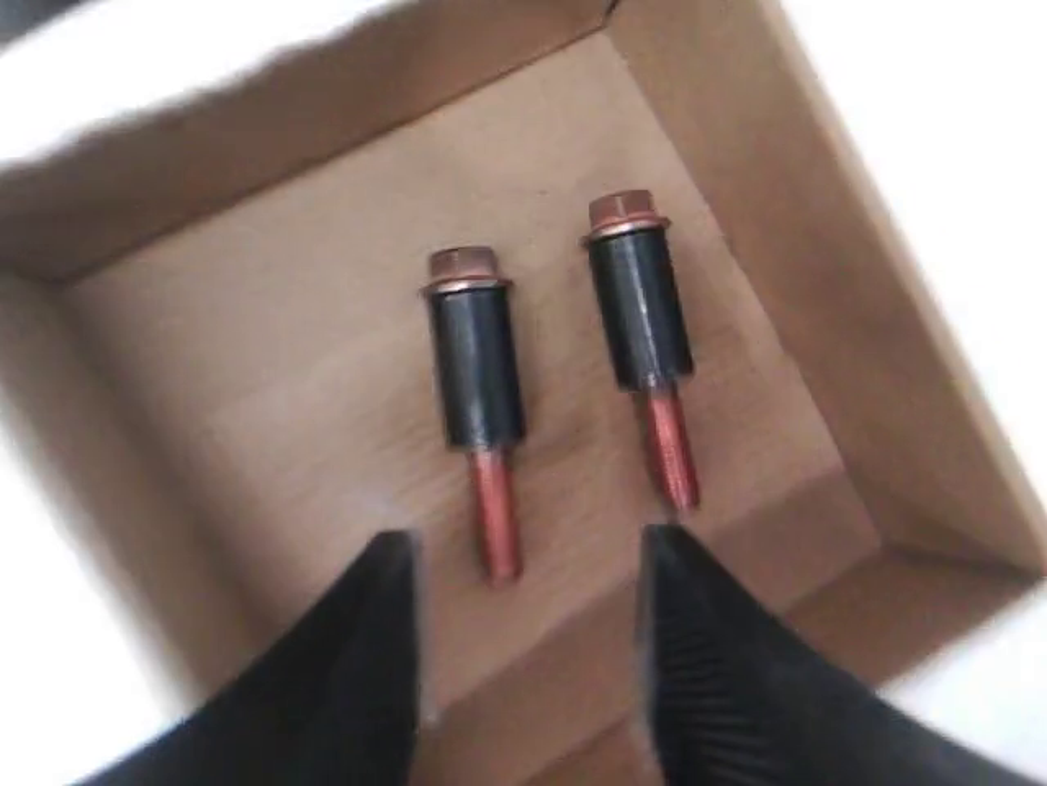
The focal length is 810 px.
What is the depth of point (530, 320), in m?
0.210
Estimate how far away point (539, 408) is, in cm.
21.0
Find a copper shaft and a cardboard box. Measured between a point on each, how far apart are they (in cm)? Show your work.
Copper shaft: pixel (488, 465), depth ≈ 19.1 cm
Cardboard box: pixel (216, 369), depth ≈ 19.6 cm
Offset across the image ≈ 7.0 cm
Depth offset = 19.6 − 19.1 = 0.5 cm
Total distance = √(offset across the image² + depth offset²) = √(7.0² + 0.5²) = 7.0 cm
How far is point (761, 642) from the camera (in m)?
0.083
